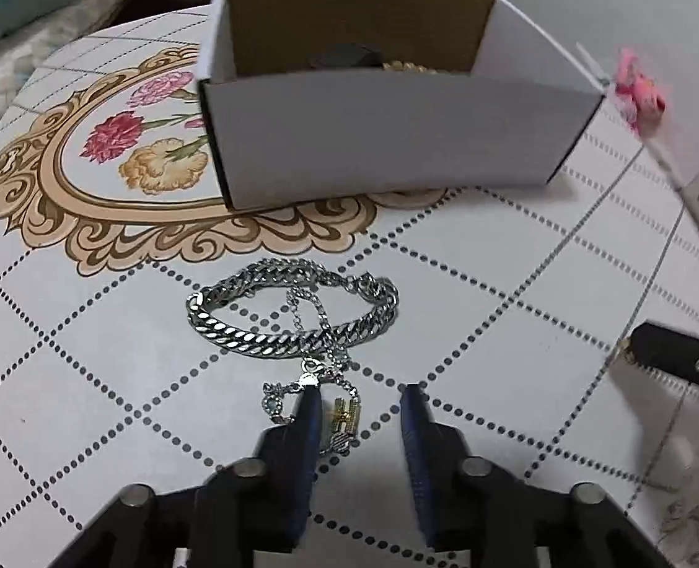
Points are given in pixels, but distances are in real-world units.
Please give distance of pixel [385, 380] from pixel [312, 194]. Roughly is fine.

9 cm

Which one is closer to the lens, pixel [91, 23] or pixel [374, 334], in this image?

Pixel [374, 334]

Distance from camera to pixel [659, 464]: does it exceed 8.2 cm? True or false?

True

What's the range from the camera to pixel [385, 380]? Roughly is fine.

14 cm

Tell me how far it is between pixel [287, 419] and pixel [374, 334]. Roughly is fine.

5 cm

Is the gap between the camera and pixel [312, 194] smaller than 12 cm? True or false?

False

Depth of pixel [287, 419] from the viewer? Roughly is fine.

13 cm

